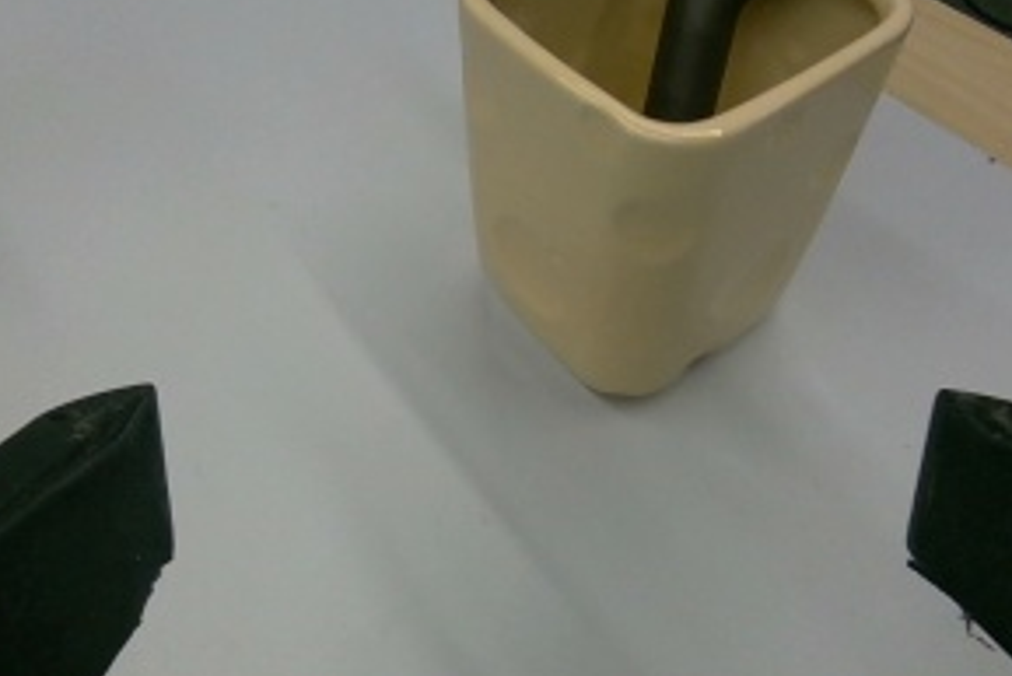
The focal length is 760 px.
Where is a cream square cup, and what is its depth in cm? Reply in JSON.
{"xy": [646, 215], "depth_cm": 16.3}
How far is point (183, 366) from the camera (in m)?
0.256
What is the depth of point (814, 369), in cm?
24.0
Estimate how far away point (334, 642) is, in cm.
20.6
